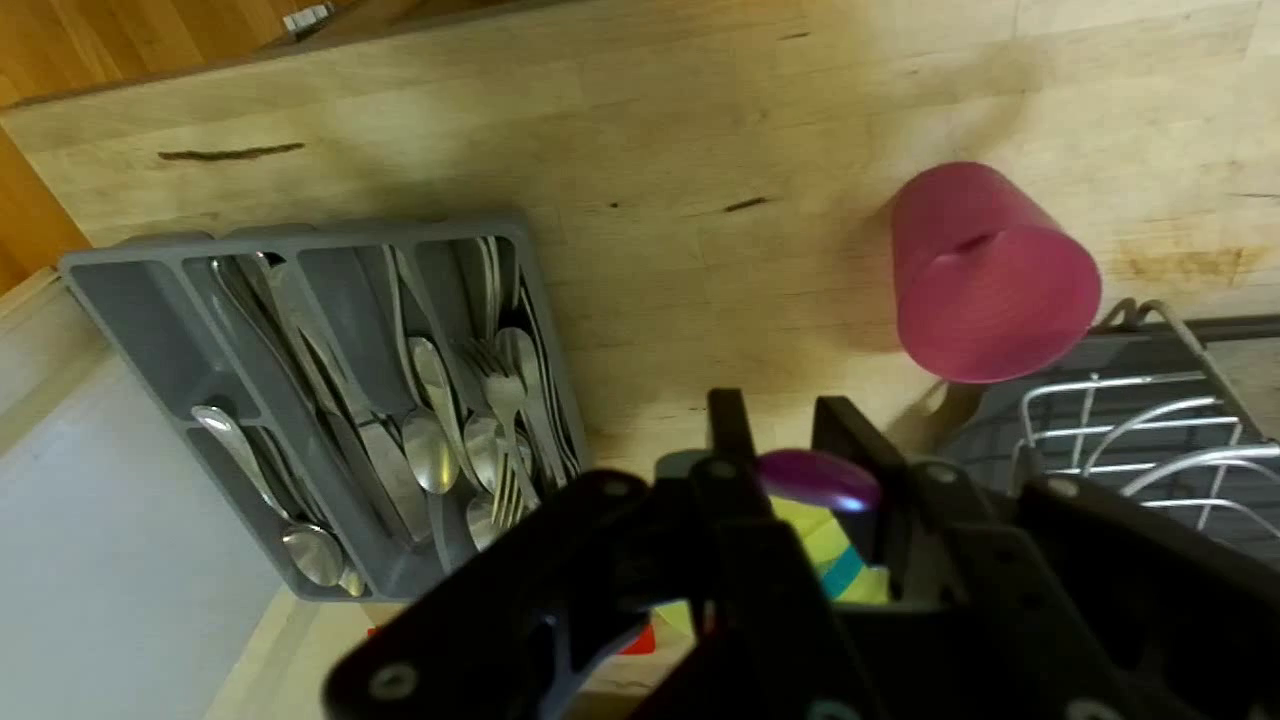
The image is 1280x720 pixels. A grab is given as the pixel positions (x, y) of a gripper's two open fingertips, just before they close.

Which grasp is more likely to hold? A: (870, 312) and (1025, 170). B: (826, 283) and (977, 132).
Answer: A

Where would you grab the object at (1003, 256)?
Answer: [[873, 315], [1091, 223]]

